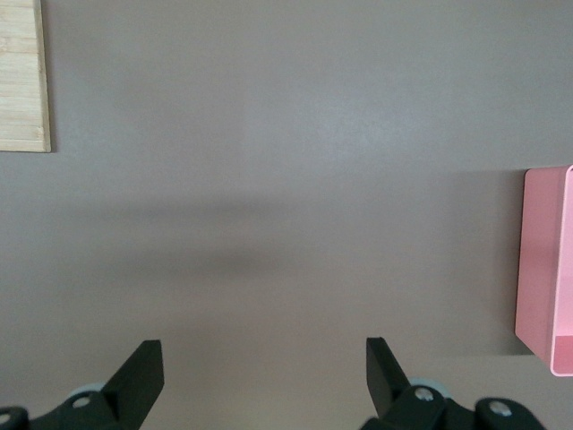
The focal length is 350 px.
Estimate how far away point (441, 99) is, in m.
0.559
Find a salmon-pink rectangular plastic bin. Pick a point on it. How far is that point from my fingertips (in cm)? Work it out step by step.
Where the fingertips would meet: pixel (265, 342), depth ~ 16.4 cm
Salmon-pink rectangular plastic bin: pixel (543, 318), depth ~ 54.1 cm
Ahead = object depth - fingertip depth = 54.1 - 16.4 = 37.7 cm
Right of the fingertips ~ 41.3 cm
Down from the fingertips ~ 10.1 cm
Straight-line distance = sqrt(ahead**2 + right**2 + down**2) = sqrt(37.7**2 + 41.3**2 + 10.1**2) = 56.8 cm
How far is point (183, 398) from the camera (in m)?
0.656
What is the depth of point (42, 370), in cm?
65.0
